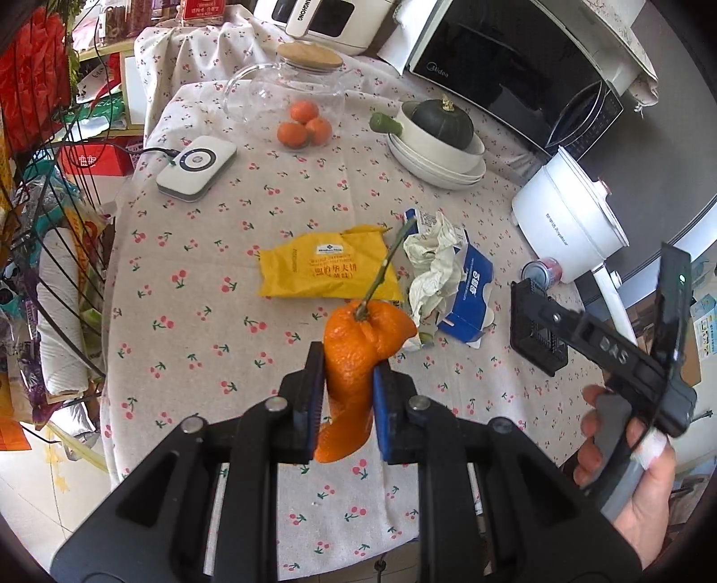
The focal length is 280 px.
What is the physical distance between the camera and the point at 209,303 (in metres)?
0.204

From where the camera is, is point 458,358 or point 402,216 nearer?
point 458,358

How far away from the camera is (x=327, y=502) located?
0.527 feet

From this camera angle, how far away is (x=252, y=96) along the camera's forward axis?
0.264 m

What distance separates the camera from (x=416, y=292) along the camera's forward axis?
0.227 metres

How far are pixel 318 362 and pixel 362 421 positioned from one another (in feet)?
0.112

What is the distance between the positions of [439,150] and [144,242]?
0.368m

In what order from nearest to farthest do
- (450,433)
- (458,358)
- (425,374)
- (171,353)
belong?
(450,433) < (171,353) < (425,374) < (458,358)

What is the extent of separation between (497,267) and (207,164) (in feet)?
1.282

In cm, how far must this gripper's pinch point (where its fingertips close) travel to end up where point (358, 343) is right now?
2.9

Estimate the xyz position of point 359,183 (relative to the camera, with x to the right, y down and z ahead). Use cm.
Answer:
(1.6, -12.6, 33.7)

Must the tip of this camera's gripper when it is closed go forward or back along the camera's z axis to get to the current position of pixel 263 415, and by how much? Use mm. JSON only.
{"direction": "back", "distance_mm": 60}

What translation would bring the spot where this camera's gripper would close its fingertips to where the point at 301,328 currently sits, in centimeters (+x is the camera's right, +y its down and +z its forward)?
(-3.7, 0.3, 9.3)

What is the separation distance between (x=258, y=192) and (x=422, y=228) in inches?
7.29

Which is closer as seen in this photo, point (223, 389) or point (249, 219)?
point (223, 389)

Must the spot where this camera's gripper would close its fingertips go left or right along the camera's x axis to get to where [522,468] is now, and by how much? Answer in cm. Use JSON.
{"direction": "right", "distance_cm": 4.7}

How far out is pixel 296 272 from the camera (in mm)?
221

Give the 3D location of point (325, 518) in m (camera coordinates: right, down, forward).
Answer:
(-0.016, 0.180, 0.153)

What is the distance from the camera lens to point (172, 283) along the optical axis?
0.198 meters

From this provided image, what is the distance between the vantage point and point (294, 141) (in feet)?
1.018

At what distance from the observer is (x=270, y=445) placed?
0.062 m

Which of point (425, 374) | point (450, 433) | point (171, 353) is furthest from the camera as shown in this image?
point (425, 374)

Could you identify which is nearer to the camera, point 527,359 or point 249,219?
point 249,219

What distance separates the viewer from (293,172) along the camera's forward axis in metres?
0.305

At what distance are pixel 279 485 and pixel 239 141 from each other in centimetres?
36.7

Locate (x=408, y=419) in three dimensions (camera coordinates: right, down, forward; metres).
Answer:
(0.019, 0.041, 0.074)

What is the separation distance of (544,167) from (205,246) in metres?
0.559
